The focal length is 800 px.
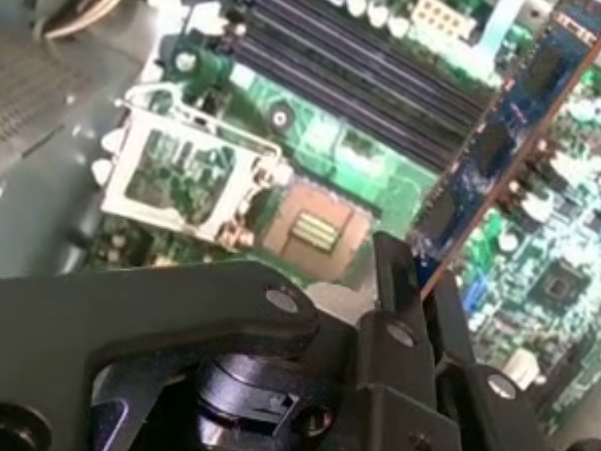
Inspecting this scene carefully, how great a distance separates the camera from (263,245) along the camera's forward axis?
0.363 m

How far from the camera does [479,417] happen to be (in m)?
0.113

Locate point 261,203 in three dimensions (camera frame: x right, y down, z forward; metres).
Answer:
(-0.016, -0.009, 0.354)

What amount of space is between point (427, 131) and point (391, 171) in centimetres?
2.5

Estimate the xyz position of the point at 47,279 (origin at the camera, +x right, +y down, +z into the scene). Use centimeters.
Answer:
(-2.9, 0.6, 9.2)

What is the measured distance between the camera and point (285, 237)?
0.359 metres

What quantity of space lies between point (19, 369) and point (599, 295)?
0.324 m

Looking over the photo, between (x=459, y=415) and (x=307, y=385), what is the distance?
25 mm

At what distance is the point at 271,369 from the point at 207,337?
1.4cm

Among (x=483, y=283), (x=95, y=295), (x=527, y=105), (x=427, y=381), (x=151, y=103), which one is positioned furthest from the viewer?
(x=483, y=283)

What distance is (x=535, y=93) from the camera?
0.139 metres

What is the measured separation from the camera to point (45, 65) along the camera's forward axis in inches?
11.84

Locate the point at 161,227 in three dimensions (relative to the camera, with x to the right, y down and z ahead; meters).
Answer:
(-0.062, 0.002, 0.364)

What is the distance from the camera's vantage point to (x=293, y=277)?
14.52 inches

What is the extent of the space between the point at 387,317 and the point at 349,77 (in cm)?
20.8

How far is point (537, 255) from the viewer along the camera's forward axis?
35.2 centimetres

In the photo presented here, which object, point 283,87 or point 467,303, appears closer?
point 283,87

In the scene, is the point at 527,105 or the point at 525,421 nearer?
the point at 525,421

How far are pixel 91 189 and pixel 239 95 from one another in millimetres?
80

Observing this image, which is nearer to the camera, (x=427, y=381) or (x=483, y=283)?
(x=427, y=381)

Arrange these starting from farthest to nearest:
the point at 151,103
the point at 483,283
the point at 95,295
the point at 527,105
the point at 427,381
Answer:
1. the point at 483,283
2. the point at 151,103
3. the point at 527,105
4. the point at 427,381
5. the point at 95,295

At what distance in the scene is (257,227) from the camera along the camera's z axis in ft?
1.179

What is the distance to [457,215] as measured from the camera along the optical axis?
0.487ft
